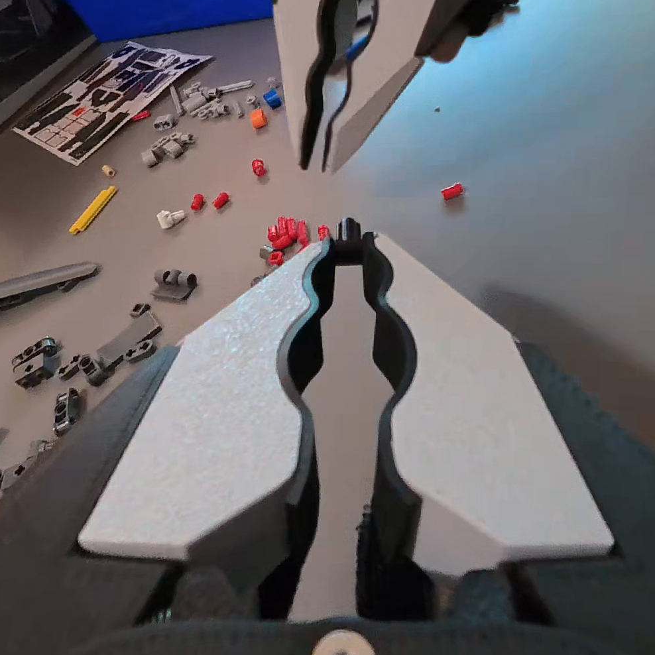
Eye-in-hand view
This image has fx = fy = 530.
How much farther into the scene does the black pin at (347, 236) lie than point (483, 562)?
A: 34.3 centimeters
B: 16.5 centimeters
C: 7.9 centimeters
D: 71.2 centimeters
C

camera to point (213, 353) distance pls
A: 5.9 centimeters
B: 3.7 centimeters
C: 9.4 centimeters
C

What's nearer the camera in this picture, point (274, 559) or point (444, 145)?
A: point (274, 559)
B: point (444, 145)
A

